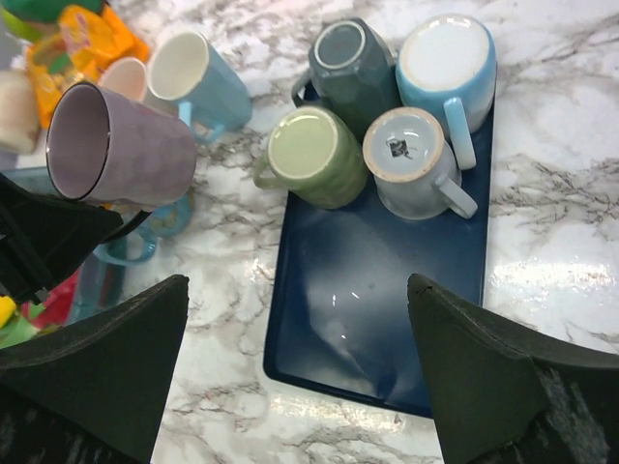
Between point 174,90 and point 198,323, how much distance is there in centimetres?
27.6

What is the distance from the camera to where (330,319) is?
40.4 centimetres

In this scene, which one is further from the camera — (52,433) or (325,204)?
(325,204)

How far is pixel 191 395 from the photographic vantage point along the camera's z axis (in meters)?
0.455

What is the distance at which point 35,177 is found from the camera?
0.517m

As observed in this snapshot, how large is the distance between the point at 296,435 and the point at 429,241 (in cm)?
24.6

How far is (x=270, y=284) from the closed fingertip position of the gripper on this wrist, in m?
0.298

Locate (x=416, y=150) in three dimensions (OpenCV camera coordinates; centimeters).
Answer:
(8.7, -6.9, 31.5)

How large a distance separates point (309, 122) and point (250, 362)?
27.2cm

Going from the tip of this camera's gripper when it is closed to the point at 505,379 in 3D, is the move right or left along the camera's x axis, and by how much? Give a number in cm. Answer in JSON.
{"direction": "right", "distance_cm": 4.4}

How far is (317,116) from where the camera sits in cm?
35.4

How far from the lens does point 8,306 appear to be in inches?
19.98

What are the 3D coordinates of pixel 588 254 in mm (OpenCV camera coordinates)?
(243, 18, 330)

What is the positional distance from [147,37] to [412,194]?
0.525m

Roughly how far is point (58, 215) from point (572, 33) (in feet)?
1.585

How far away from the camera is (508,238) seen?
1.171 feet

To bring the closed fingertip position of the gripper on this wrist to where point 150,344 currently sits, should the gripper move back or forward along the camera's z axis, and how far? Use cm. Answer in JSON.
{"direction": "back", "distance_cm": 3.6}

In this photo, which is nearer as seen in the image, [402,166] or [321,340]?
[402,166]

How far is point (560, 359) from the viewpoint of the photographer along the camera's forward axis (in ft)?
0.217

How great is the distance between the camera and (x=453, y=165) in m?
0.337

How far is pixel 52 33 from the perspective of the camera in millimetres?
593

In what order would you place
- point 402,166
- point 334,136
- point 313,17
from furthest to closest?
1. point 313,17
2. point 334,136
3. point 402,166

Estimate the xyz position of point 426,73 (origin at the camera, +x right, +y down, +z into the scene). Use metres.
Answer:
(0.098, -0.137, 0.323)

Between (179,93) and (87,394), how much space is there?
15.94 inches

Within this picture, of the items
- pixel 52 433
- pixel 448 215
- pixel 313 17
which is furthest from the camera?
pixel 313 17

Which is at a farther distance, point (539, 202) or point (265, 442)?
point (265, 442)

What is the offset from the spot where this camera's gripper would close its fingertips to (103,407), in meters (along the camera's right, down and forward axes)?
(-0.043, 0.021, -0.061)
